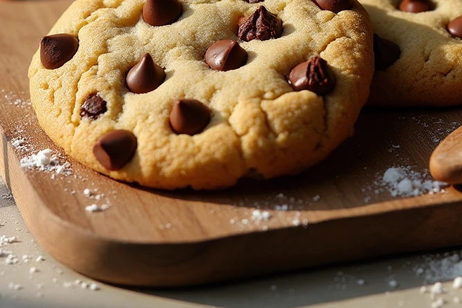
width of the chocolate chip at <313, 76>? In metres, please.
0.011 m
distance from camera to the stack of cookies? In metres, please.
0.351 m
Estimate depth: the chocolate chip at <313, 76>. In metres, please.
0.334 m
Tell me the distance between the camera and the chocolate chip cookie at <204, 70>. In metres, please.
0.341 m
